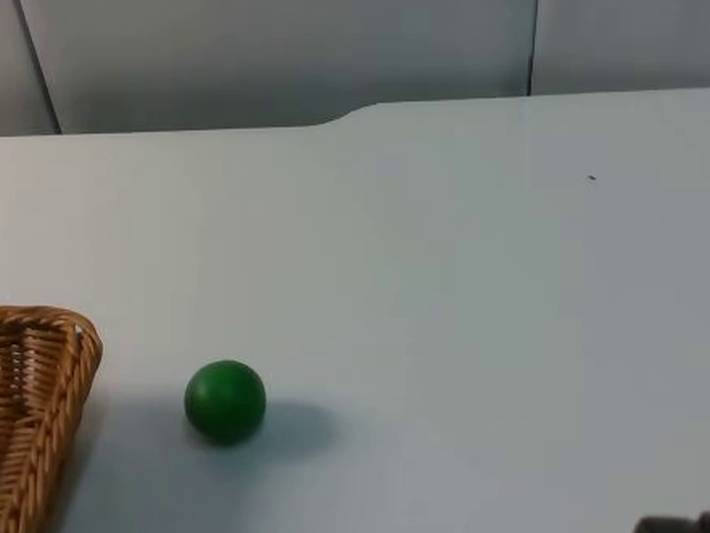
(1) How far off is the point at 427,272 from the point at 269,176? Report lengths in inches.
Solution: About 6.5 inches apart.
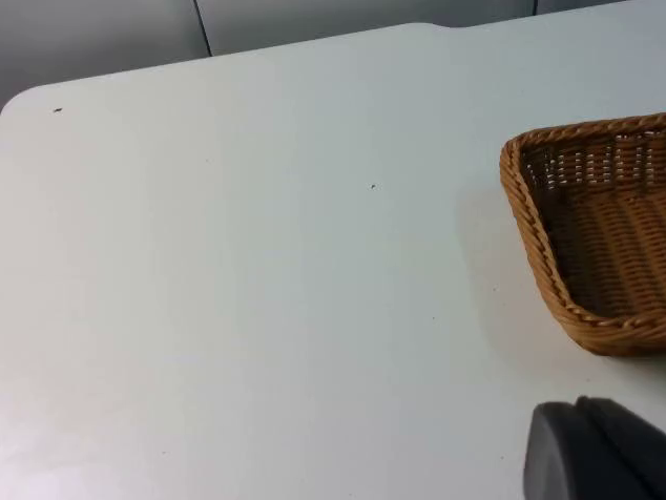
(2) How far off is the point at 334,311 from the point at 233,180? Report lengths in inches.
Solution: About 7.4 inches apart.
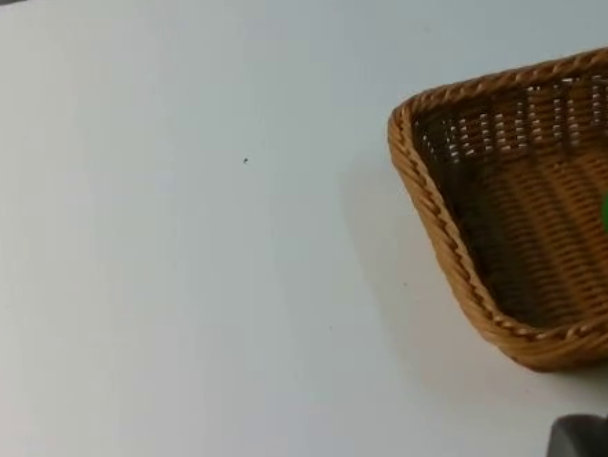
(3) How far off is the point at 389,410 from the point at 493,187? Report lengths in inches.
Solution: About 6.7 inches apart.
